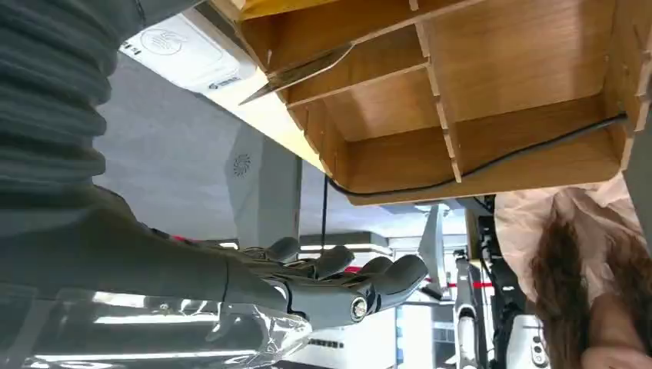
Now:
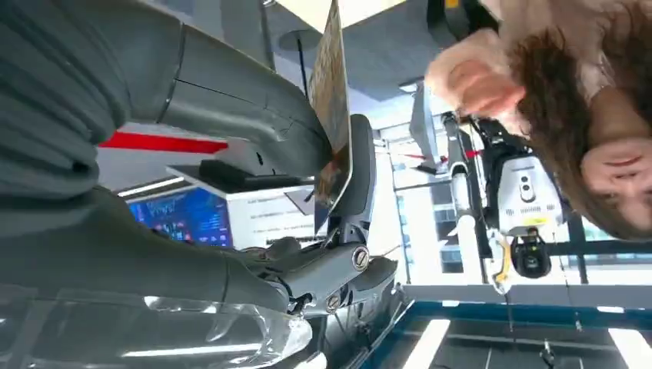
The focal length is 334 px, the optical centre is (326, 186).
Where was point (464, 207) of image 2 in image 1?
[469, 356]
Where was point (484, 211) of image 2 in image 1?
[491, 363]
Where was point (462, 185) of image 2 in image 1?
[468, 330]
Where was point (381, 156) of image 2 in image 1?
hidden
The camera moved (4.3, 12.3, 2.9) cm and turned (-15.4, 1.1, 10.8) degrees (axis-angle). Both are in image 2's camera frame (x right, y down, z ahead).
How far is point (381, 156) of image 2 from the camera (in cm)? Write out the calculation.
Same point in image 1: hidden, so can't triangulate
Depth by eye ≈ 620.8 cm
